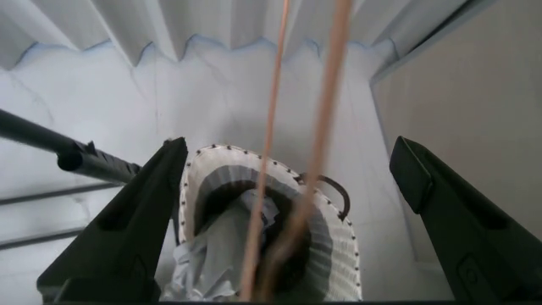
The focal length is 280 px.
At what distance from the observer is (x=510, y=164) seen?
743 mm

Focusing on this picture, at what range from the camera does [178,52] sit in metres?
1.027

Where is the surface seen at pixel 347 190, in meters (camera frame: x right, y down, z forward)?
(0.326, 0.153, 1.118)

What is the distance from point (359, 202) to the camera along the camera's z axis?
1.117 metres

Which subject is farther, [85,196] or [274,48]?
[274,48]

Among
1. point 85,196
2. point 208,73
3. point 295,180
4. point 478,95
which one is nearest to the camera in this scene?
point 295,180

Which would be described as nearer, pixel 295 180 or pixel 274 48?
pixel 295 180

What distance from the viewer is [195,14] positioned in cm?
93.3

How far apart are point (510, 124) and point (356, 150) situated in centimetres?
51.7

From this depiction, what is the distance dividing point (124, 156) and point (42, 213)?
1.058 ft

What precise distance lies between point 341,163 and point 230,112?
500mm

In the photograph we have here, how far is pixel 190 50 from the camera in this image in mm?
1105

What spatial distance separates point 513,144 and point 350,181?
0.533 meters

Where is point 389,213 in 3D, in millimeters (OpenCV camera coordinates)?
(503, 250, 1129)

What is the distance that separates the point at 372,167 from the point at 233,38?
0.766 metres

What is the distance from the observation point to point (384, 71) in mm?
1147

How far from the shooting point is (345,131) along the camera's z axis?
116.8 cm

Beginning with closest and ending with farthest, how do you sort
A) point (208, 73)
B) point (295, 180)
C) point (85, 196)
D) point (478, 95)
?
point (295, 180)
point (478, 95)
point (85, 196)
point (208, 73)

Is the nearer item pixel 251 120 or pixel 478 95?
pixel 478 95

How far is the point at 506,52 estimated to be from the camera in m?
0.724

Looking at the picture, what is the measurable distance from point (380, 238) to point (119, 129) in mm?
1099

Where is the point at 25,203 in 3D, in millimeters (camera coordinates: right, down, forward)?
(-822, 173, 924)

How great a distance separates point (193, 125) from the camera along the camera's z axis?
106.3 centimetres
